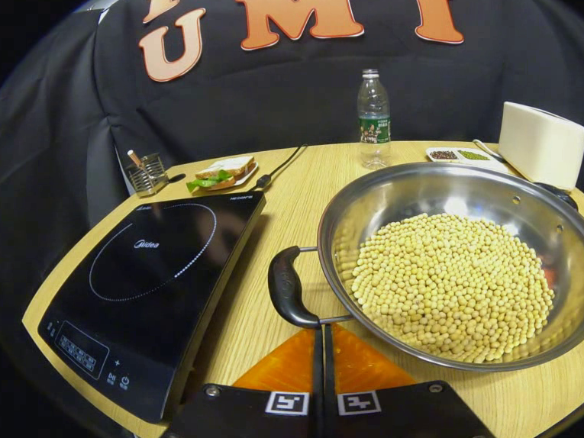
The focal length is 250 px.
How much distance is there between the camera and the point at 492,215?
0.752 feet

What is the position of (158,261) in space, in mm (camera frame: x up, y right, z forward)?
(-50, -143, 230)

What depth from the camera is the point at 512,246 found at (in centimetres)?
18.8

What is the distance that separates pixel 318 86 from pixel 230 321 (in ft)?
2.149

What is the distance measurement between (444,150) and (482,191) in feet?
0.841

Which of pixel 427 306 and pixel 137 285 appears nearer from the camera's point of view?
pixel 427 306

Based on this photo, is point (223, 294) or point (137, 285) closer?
point (137, 285)

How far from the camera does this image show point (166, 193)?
0.524m

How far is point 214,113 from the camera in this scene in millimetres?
679

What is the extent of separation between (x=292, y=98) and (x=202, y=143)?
34.1cm

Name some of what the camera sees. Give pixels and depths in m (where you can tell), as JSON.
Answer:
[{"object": "tabletop", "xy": [288, 223], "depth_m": 0.340}, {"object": "cooktop", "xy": [151, 276], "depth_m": 0.210}, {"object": "pot", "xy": [465, 268], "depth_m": 0.191}, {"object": "white toaster", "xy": [542, 143]}]

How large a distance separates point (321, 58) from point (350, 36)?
116 mm

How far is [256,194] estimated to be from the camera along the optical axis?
12.73 inches

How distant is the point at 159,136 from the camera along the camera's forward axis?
74.9 centimetres

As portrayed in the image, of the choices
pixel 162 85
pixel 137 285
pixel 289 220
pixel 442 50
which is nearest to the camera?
pixel 137 285

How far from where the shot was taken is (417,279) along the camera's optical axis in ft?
0.651

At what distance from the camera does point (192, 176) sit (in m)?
0.585

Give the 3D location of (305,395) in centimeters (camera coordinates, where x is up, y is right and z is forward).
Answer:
(-7.4, 0.2, 6.8)
